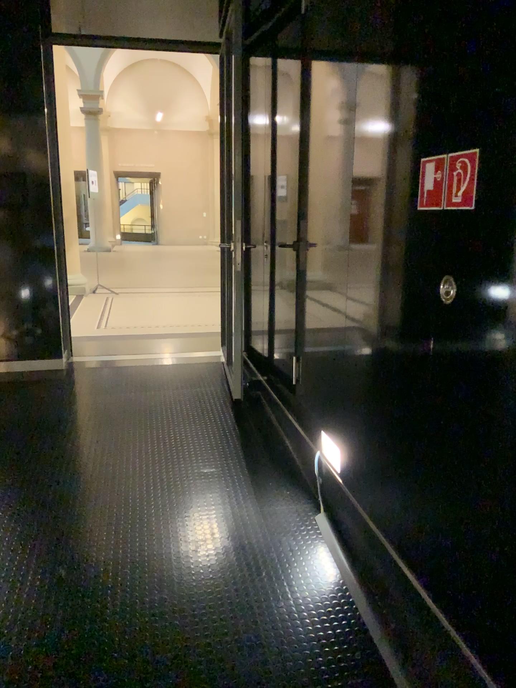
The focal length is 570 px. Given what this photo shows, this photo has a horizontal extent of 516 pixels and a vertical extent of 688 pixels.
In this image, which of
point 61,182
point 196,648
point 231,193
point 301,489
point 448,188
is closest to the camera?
point 448,188

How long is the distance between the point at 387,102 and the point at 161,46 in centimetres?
318

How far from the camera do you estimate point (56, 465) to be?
3.10m

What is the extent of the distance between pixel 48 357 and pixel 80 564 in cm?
280

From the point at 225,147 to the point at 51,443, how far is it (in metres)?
2.35

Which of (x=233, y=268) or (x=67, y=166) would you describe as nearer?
(x=233, y=268)

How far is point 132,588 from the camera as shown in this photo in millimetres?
2186

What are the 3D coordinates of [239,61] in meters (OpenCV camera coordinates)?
(-0.12, -1.92, 3.98)

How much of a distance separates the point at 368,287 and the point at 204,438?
1.74m

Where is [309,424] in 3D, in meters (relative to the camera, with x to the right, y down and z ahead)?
(0.27, 0.46, 2.99)

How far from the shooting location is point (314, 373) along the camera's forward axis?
289 cm

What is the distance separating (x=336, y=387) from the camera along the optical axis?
2.55 m

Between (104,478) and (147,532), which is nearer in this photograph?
(147,532)

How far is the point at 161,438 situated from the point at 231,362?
41.3 inches

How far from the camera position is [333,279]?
97.3 inches

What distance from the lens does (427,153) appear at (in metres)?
1.70

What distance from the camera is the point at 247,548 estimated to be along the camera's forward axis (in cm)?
244

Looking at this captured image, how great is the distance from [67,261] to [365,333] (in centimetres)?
334

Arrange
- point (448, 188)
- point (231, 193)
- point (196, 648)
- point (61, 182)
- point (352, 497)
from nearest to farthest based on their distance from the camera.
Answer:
point (448, 188) < point (196, 648) < point (352, 497) < point (231, 193) < point (61, 182)

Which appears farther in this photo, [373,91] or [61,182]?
[61,182]

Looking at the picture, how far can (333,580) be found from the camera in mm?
2256

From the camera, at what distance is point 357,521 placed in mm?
2404

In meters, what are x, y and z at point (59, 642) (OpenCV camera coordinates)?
(-0.67, 1.04, 1.93)
